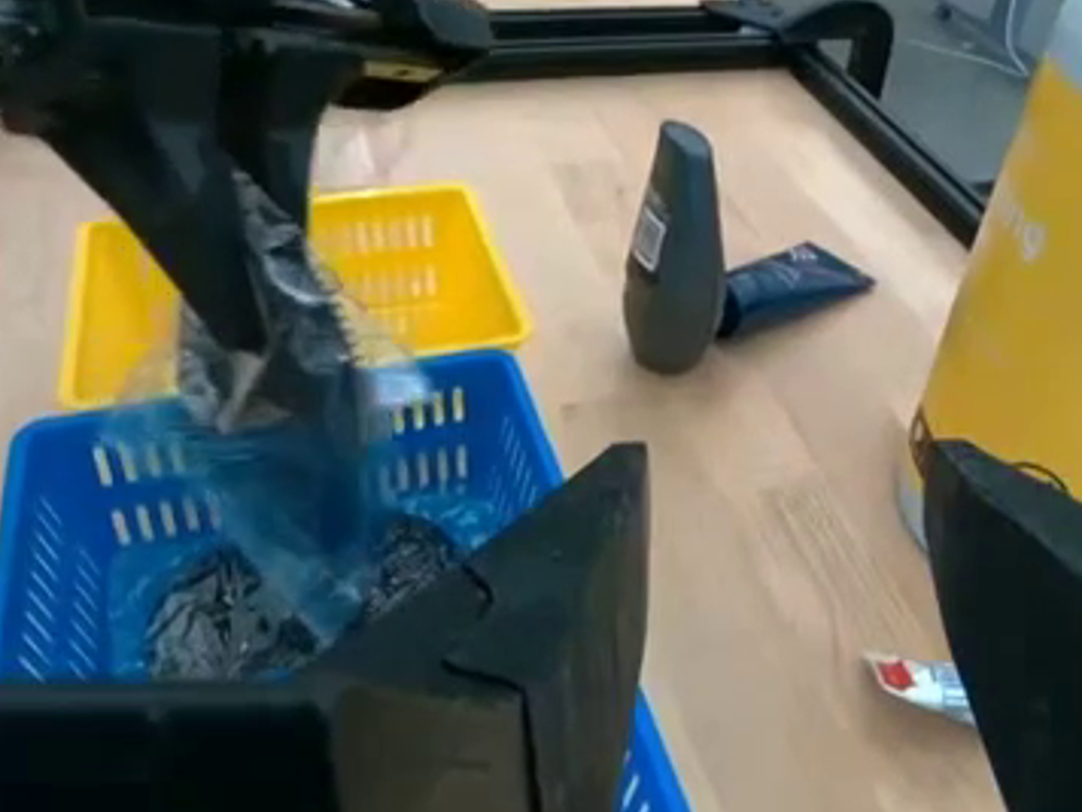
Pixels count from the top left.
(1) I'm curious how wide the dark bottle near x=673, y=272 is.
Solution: About 1.5 inches
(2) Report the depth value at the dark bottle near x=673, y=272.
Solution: About 15.7 inches
